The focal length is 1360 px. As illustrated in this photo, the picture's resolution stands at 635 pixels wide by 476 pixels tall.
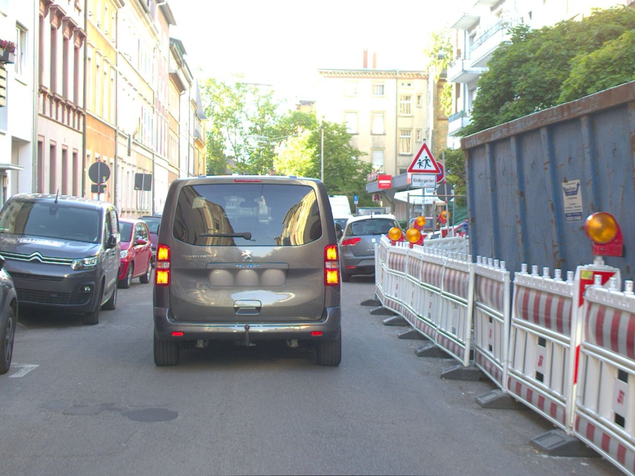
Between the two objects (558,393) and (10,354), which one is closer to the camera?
(558,393)

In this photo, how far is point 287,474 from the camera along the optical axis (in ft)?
25.5

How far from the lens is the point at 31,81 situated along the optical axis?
113 feet

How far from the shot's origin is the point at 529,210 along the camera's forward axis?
11301mm

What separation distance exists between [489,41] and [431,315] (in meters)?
45.6

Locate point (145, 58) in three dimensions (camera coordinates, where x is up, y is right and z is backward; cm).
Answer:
(852, -820, -6487)

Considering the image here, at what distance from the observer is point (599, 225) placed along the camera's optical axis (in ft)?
29.4

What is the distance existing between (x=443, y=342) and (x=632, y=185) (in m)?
6.76

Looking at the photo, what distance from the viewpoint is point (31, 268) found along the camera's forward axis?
61.3 feet

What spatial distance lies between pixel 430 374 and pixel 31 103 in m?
23.0

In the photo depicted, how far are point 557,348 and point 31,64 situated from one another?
87.5 ft

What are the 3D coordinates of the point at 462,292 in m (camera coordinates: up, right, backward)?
(-0.57, 1.54, -14.43)

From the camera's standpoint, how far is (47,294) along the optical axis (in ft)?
61.0

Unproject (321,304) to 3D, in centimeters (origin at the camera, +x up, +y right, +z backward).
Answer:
(-61, 3, -1256)

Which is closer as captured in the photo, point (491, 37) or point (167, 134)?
point (491, 37)

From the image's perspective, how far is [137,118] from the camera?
61465mm

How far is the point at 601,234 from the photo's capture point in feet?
29.0

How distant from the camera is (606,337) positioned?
28.0 ft

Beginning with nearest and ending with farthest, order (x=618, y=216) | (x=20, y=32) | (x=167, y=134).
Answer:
1. (x=618, y=216)
2. (x=20, y=32)
3. (x=167, y=134)

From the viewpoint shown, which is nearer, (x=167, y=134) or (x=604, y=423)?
(x=604, y=423)

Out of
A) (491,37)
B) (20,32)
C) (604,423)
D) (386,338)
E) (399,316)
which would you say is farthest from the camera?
(491,37)

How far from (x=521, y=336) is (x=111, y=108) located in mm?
42055

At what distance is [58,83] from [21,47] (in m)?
9.10
